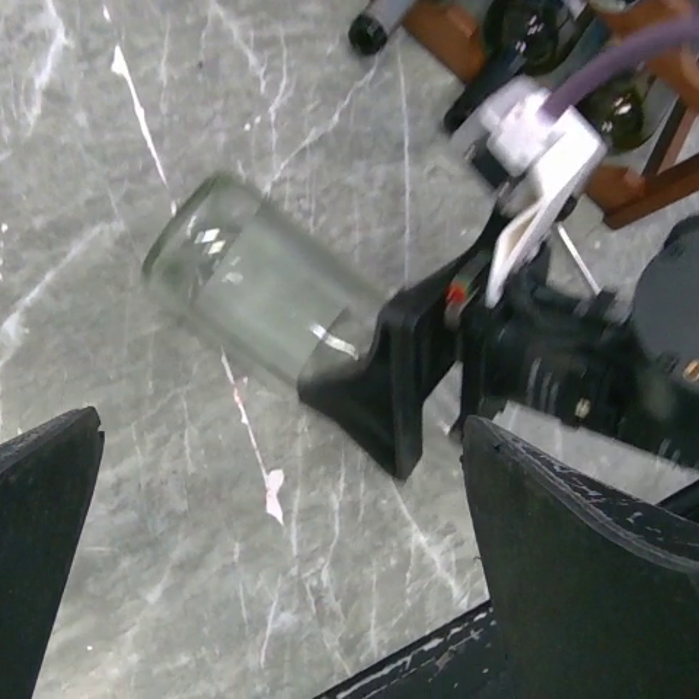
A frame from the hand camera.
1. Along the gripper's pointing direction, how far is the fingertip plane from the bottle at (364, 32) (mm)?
~385 millimeters
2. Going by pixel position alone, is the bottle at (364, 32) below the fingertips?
no
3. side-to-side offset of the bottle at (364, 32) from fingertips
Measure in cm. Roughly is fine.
right: 5 centimeters
